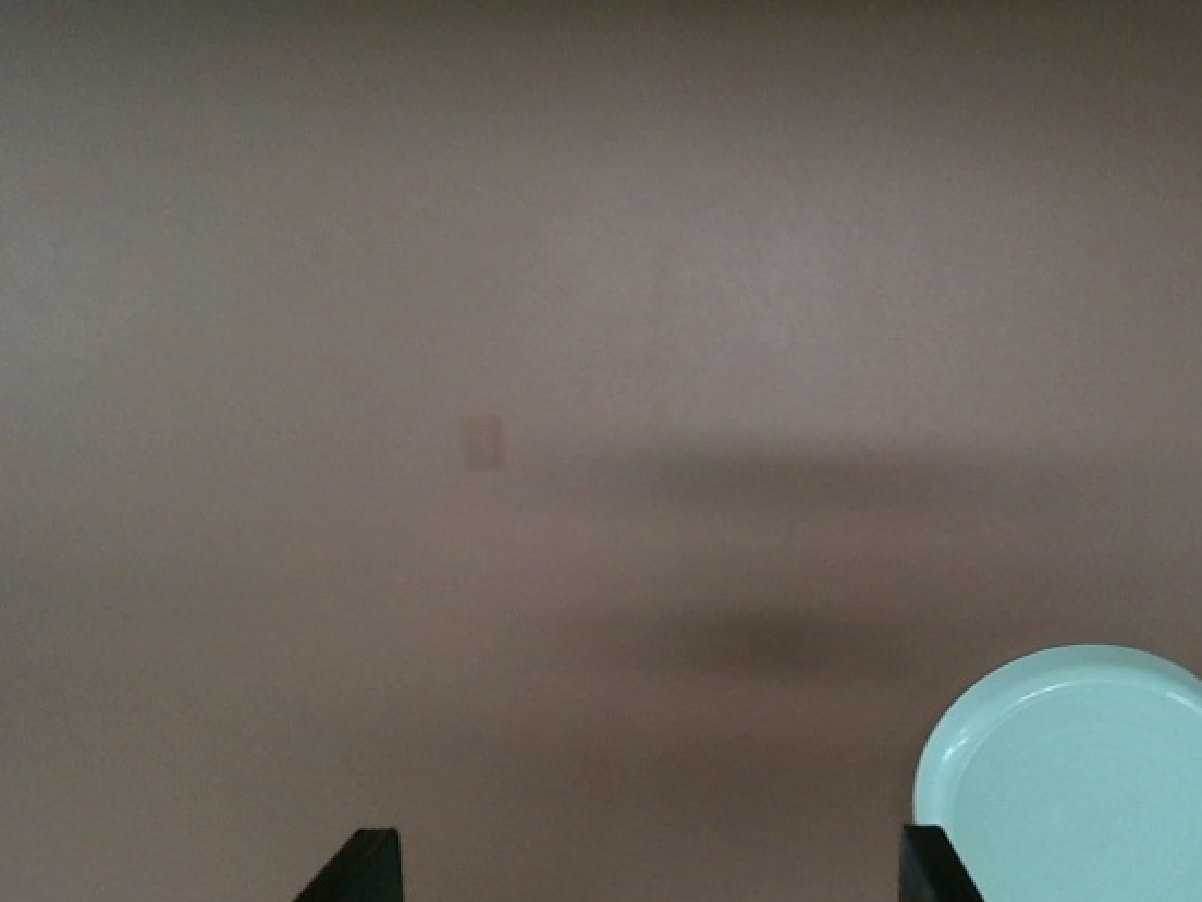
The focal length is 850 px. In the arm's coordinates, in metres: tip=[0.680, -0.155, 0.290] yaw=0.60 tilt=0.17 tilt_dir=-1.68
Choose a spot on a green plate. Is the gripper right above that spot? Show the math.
Green plate: pixel (1085, 794)
Spot straight below the gripper: (744, 525)
Offset right in the image ≈ 0.175 m
Offset up in the image ≈ -0.133 m
Image right, in the arm's axes = (cos(yaw), sin(yaw)) = (cos(0.60), sin(0.60)) = (0.825, 0.565)
Image up, in the arm's axes = (-sin(yaw), cos(yaw)) = (-0.565, 0.825)
Move = offset right * image right + offset up * image up = 0.175 * (0.825, 0.565) + (-0.133) * (-0.565, 0.825) = (0.220, -0.011) m
New position = tip + move = (0.680, -0.155) + (0.220, -0.011) = (0.900, -0.166) m
Length of the move = sqrt(0.220^2 + (-0.011)^2) = 0.220 m
Lined up (within 0.02 m)? 0.220 >= 0.02, so no
